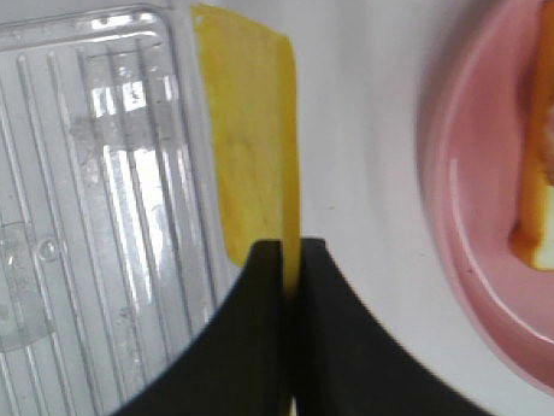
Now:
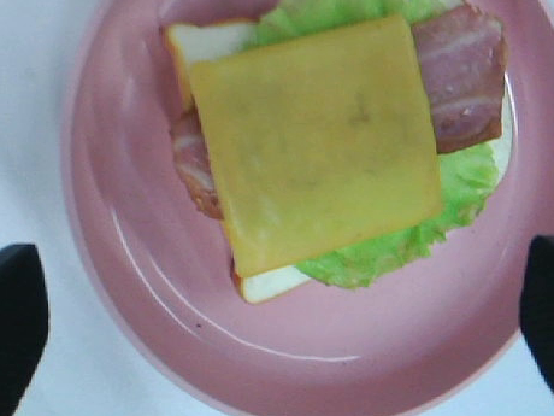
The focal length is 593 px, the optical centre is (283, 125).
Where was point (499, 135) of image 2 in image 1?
out of view
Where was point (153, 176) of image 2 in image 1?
[478, 127]
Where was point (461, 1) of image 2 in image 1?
out of view
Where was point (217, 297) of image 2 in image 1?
[492, 251]
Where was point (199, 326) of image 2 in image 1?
[470, 270]
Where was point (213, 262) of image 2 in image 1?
[498, 220]
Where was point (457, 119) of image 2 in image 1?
out of view
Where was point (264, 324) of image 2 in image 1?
[521, 290]
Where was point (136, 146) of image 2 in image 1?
[477, 96]
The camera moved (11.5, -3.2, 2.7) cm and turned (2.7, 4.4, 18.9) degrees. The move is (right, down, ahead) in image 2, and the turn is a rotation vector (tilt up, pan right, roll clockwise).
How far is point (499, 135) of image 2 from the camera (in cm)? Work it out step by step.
In image 1: out of view, so can't triangulate
Depth ≈ 24.1 cm
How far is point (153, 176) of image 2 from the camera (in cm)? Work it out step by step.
In image 1: (478, 127)
Lens distortion: small
With the camera's turn undone = (478, 127) rotated by (-2.7, -4.4, -18.9) degrees = (424, 100)
Shift in x = 424 - 153 = 271 px
Pixels from centre = 424 - 283 = 141 px
Depth = (focal length · move right - pixels from centre · move ahead) / shift = (593 · 11.5 - 141 · 2.7) / 271 = (6819.5 - 380.7) / 271 = 6438.8 / 271 = 23.8 cm
